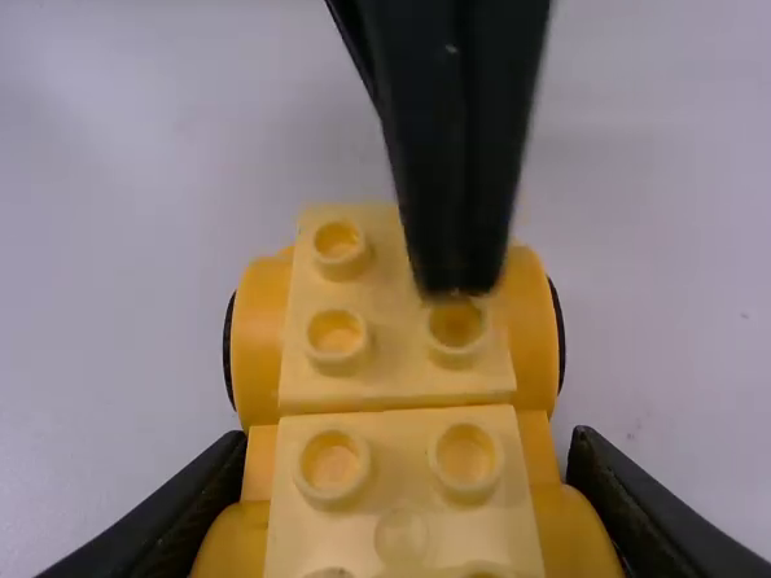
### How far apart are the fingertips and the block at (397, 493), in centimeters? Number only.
3.5

